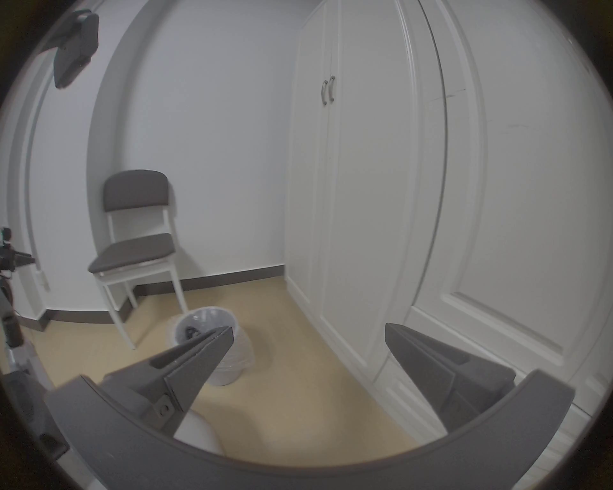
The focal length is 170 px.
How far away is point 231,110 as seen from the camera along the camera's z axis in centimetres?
78.0

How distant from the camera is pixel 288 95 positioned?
89.0 cm

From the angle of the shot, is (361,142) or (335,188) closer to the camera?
(361,142)

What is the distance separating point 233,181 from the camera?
947 millimetres

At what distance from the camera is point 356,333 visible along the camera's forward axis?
1.672ft

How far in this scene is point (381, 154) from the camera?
354 mm

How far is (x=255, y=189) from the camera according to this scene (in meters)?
1.031

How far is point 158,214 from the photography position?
0.771m

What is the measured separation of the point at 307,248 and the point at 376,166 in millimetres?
469

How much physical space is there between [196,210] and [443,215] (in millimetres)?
1146

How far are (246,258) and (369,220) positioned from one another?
958 mm

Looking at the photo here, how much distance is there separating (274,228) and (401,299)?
0.984 meters

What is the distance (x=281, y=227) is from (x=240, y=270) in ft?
1.433

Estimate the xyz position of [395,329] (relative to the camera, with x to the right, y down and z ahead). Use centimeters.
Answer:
(4.9, 4.6, 7.9)

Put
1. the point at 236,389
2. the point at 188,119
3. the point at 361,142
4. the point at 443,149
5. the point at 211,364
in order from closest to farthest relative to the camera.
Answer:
the point at 211,364 → the point at 443,149 → the point at 361,142 → the point at 236,389 → the point at 188,119

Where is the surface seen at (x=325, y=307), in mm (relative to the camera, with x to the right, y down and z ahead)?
(78, 259, 670)

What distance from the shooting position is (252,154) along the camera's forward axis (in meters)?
0.945

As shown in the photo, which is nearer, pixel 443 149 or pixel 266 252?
pixel 443 149

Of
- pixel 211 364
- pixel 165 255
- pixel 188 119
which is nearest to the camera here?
pixel 211 364

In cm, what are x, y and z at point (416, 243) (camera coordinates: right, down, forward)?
(23.3, -0.4, 31.0)

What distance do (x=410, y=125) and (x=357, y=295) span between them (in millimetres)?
476

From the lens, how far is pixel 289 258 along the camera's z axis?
38.28 inches

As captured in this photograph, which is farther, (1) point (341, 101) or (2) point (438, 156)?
(1) point (341, 101)
